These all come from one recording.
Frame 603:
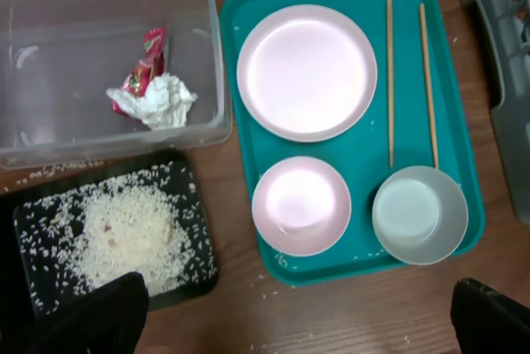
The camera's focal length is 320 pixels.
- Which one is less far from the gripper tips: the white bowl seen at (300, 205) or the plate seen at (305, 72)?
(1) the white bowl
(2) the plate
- 1
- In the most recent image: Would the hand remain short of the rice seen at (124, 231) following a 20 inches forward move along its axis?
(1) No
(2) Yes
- 1
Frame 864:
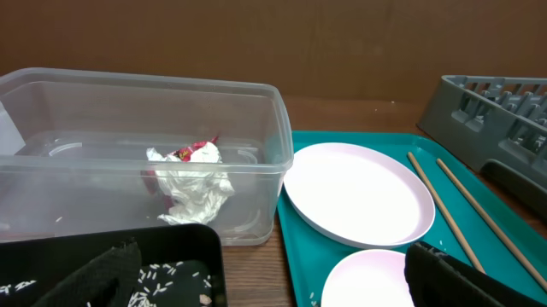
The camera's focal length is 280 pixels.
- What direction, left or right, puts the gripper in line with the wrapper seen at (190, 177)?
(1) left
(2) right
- 1
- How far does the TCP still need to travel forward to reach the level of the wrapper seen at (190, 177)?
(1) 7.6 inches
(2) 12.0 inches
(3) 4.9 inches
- 3
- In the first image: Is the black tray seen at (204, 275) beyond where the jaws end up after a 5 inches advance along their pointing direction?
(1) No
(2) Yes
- 2
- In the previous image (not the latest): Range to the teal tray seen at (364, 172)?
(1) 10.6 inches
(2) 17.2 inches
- 2
